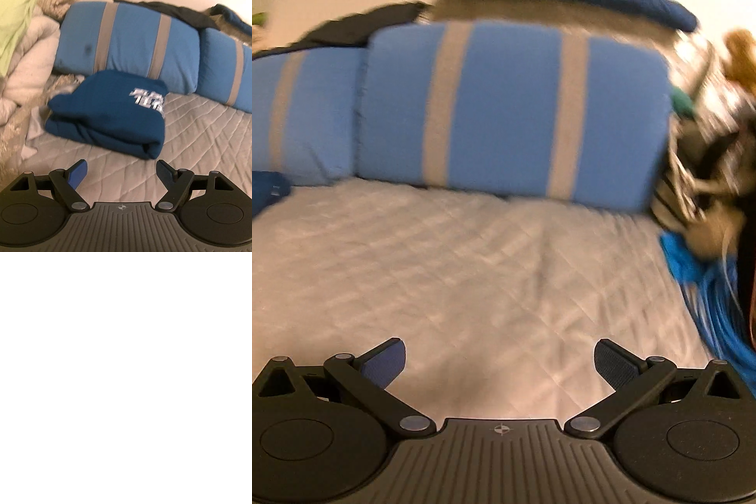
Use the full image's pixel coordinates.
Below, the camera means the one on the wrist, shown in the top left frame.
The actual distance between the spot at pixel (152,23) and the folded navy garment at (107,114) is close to 42.6 cm.
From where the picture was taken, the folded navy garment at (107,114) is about 26.2 cm away.
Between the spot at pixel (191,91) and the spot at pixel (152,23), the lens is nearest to the spot at pixel (152,23).
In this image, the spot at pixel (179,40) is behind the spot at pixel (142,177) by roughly 22.2 cm.
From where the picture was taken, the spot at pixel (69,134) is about 28.4 cm away.
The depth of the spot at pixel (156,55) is 48.2 cm.
